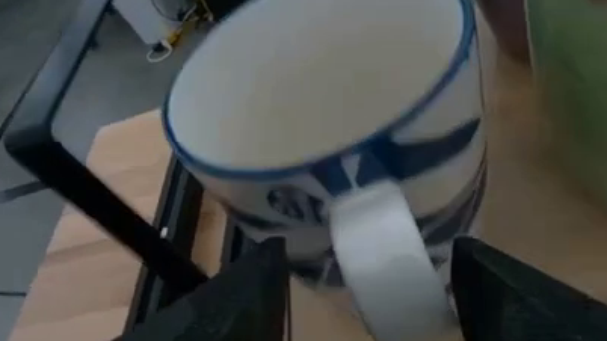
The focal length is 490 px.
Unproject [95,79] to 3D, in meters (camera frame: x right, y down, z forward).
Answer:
(-1.079, -0.476, 2.613)

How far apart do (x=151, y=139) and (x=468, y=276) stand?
0.363 metres

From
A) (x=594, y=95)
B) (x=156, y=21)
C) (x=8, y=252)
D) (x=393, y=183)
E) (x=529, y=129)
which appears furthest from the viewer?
(x=156, y=21)

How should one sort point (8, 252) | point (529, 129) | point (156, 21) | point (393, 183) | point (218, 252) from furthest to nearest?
point (156, 21)
point (8, 252)
point (218, 252)
point (529, 129)
point (393, 183)

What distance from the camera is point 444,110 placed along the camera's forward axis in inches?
4.03

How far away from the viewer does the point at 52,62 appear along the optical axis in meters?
0.116

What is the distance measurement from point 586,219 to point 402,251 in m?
0.125

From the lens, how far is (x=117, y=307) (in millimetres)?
308

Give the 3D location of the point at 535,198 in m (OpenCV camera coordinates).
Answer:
(0.094, 0.011, 0.194)

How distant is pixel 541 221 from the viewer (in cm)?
18.6

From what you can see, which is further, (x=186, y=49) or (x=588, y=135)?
(x=186, y=49)

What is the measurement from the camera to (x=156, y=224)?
0.310 metres

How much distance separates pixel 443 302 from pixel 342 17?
93mm

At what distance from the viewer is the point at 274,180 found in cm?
10.3

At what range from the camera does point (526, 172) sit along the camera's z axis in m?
0.203

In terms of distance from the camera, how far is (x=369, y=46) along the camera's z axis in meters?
0.147

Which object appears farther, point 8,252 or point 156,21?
point 156,21

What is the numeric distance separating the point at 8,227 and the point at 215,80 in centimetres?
225.1

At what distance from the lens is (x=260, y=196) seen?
10.9 centimetres

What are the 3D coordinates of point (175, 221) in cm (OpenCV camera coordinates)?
(-7.8, 3.1, 30.4)

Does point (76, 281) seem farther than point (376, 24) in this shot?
Yes

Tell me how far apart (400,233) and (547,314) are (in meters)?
0.032

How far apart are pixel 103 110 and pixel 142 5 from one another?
0.530 m
